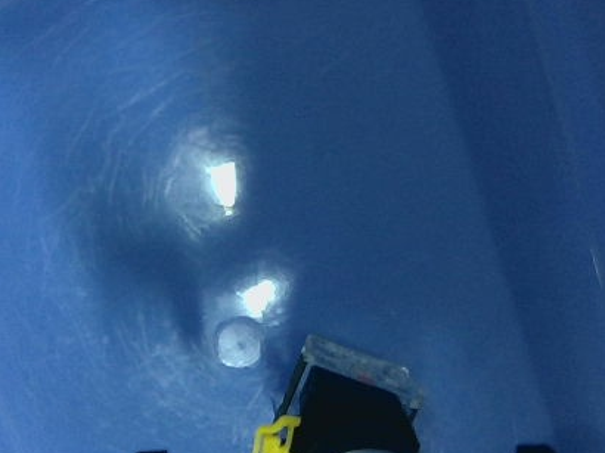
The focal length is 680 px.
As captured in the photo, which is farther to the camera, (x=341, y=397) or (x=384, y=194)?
(x=384, y=194)

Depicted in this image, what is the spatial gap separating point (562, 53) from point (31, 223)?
0.505 ft

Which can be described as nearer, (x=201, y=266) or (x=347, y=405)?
(x=347, y=405)

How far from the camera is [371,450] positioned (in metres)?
0.14

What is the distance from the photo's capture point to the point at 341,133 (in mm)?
192

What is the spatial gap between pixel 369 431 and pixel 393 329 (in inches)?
2.04

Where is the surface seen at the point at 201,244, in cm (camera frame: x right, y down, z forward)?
(-2.9, 0.5, 19.7)

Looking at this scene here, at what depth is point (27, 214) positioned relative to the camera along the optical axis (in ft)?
0.63

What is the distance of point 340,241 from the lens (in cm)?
19.8

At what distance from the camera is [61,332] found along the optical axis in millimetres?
200

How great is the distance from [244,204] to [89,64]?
0.187ft

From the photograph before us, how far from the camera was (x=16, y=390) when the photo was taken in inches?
7.99

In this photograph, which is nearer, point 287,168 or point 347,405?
point 347,405

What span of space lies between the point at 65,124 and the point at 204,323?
0.07 metres

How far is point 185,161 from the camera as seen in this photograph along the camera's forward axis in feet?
0.63

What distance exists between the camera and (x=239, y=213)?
0.642 ft

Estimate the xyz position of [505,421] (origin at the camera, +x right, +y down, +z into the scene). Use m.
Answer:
(0.062, 0.060, 0.211)

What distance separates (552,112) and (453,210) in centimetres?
3.8

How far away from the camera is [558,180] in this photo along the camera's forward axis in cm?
19.6

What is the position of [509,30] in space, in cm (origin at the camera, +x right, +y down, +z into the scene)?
(5.6, -5.3, 18.7)

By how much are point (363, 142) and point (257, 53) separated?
0.04 metres
